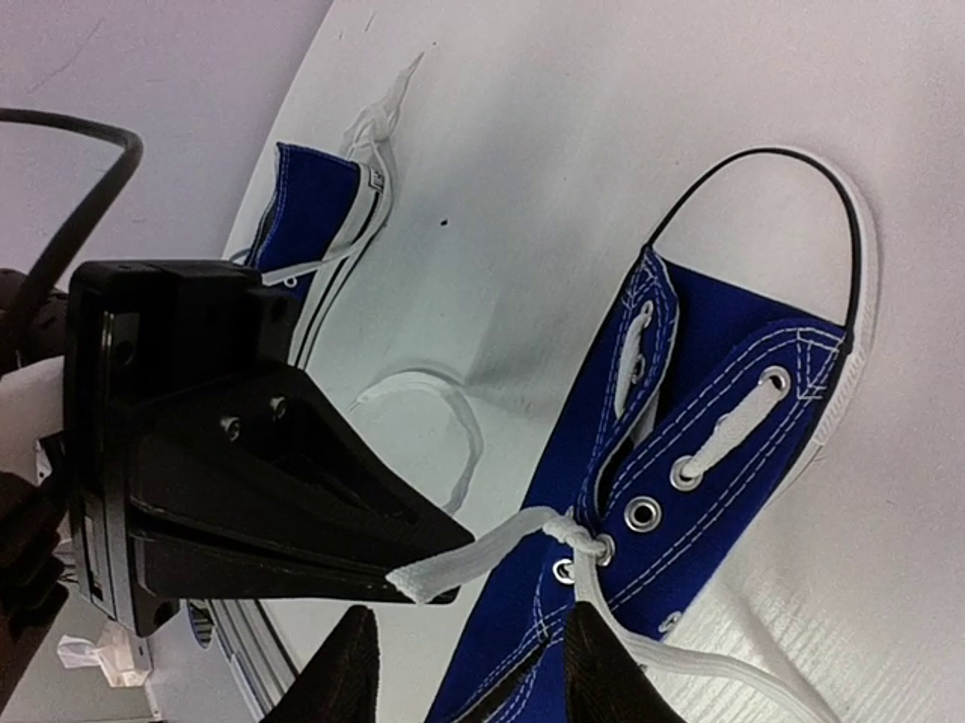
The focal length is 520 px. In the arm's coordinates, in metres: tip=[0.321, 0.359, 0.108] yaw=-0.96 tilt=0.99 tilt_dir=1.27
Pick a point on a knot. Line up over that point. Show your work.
Knot: at (570, 530)
Spot straight below the gripper: (606, 584)
Offset right in the image: about -0.010 m
Offset up in the image: about 0.015 m
Image right, in the arm's axes = (cos(yaw), sin(yaw)) = (cos(-0.96), sin(-0.96)) = (0.574, -0.819)
Image up, in the arm's axes = (-sin(yaw), cos(yaw)) = (0.819, 0.574)
Move = offset right * image right + offset up * image up = -0.010 * (0.574, -0.819) + 0.015 * (0.819, 0.574) = (0.007, 0.017) m
Goal = tip + move = (0.321, 0.359) + (0.007, 0.017) = (0.328, 0.376) m
Distance to move = sqrt(0.007^2 + 0.017^2) = 0.018 m
Already lined up (within 0.02 m)? 0.018 < 0.02, so yes
